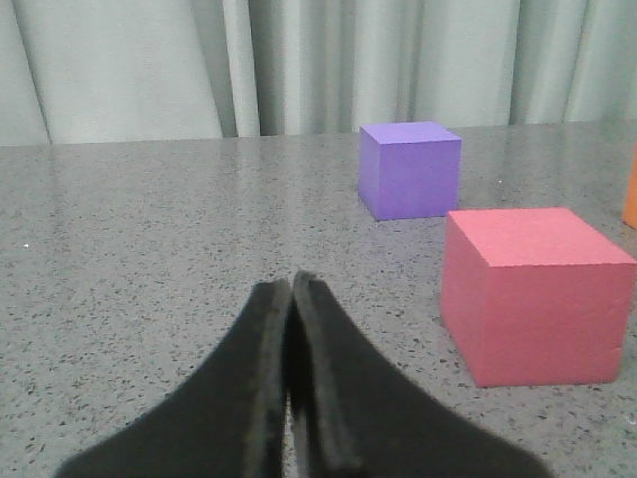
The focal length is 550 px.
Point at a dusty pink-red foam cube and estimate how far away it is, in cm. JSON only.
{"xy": [537, 292], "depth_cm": 22.4}
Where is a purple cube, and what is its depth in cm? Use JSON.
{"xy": [409, 159], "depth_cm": 39.7}
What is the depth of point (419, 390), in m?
0.08
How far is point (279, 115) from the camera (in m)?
0.67
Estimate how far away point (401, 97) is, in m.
0.68
